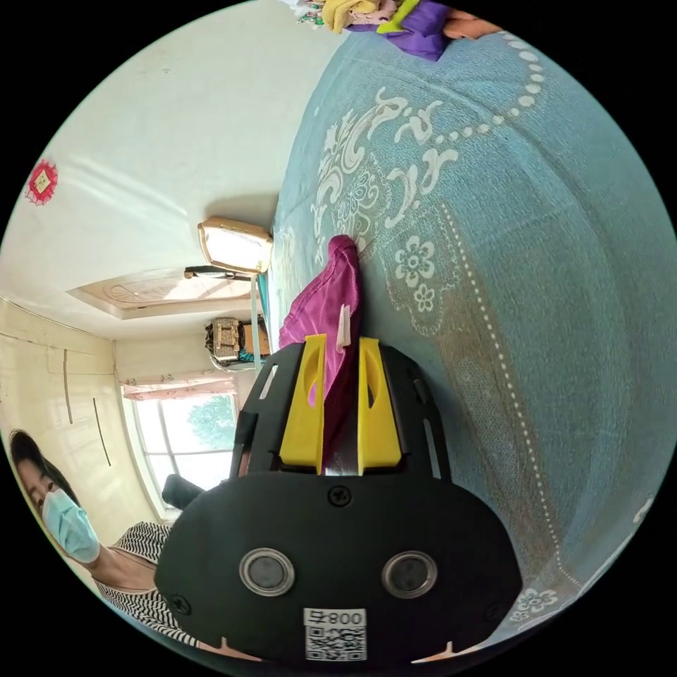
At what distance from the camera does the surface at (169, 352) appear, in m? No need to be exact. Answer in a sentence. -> The z-distance from the camera to the surface at (169, 352) is 2.6 metres.
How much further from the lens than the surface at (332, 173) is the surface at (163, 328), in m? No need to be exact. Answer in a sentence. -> Behind the surface at (332, 173), at a greater camera distance, sits the surface at (163, 328), by 2.0 metres.
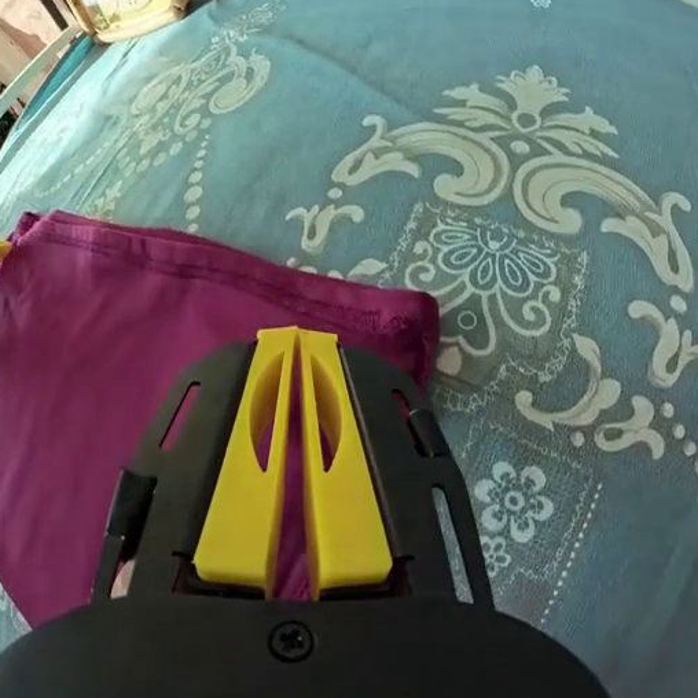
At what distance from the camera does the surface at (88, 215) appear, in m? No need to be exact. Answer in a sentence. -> The z-distance from the camera to the surface at (88, 215) is 0.4 metres.
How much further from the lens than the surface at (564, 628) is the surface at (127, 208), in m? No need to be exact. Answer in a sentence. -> Behind the surface at (564, 628), at a greater camera distance, sits the surface at (127, 208), by 0.2 metres.
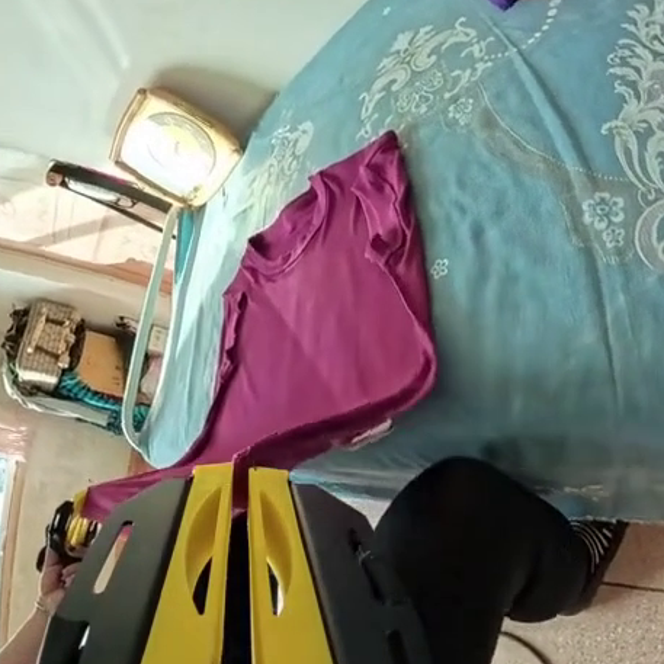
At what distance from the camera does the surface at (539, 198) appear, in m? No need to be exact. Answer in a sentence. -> The z-distance from the camera to the surface at (539, 198) is 0.4 metres.
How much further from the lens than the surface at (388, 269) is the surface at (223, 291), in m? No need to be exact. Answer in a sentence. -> Behind the surface at (388, 269), at a greater camera distance, sits the surface at (223, 291), by 0.5 metres.
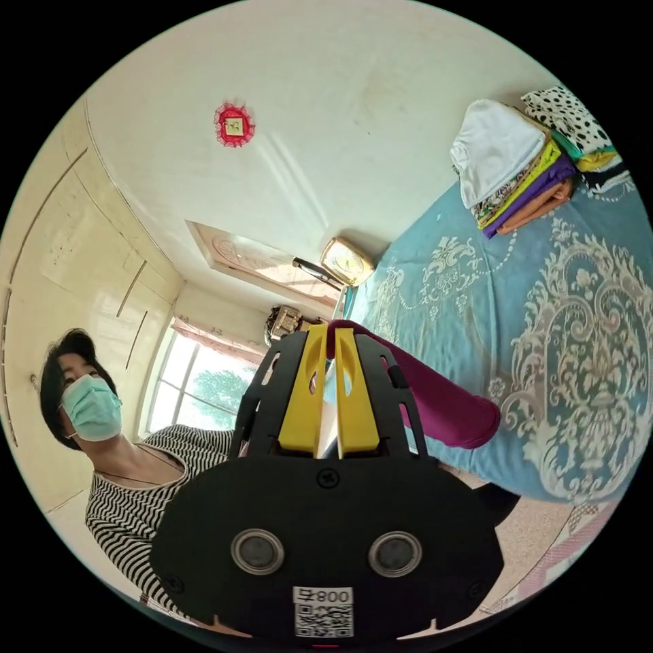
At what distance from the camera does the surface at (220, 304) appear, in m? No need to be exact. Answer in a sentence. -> The z-distance from the camera to the surface at (220, 304) is 3.5 metres.
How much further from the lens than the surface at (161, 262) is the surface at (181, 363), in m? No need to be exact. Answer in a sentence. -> Behind the surface at (161, 262), at a greater camera distance, sits the surface at (181, 363), by 0.9 metres.
